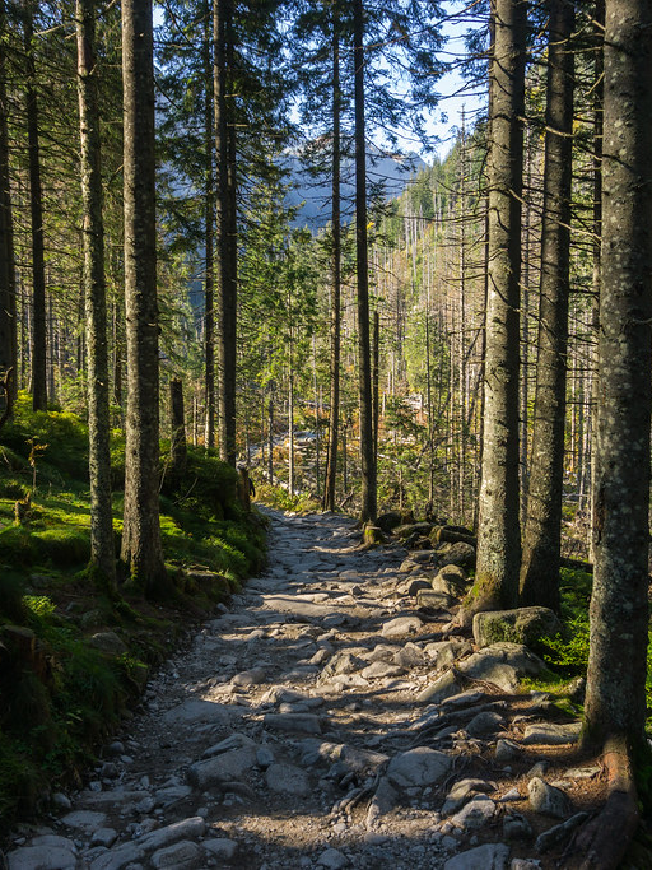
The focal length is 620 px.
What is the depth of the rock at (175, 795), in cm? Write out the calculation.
Opposite edges: (154, 800), (191, 788)
Physical size ≈ 29.4 cm
Size in pixels = sqrt((191 - 154)^2 + (800 - 788)^2) = 39 px
Distance = focal length * physical size / size in pixels = 620 * 29.4 / 39 = 467.4 cm
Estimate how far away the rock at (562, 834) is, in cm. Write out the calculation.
Opposite edges: (534, 848), (589, 817)
Physical size ≈ 37.7 cm
Size in pixels = sqrt((589 - 534)^2 + (848 - 817)^2) = 63 px
Distance = focal length * physical size / size in pixels = 620 * 37.7 / 63 = 371.0 cm
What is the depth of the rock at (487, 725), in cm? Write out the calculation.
Opposite edges: (465, 730), (502, 717)
Physical size ≈ 32.4 cm
Size in pixels = sqrt((502 - 465)^2 + (730 - 717)^2) = 39 px
Distance = focal length * physical size / size in pixels = 620 * 32.4 / 39 = 515.1 cm
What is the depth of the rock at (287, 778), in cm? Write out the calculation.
Opposite edges: (264, 775), (310, 782)
Physical size ≈ 36.3 cm
Size in pixels = sqrt((310 - 264)^2 + (782 - 775)^2) = 47 px
Distance = focal length * physical size / size in pixels = 620 * 36.3 / 47 = 478.9 cm
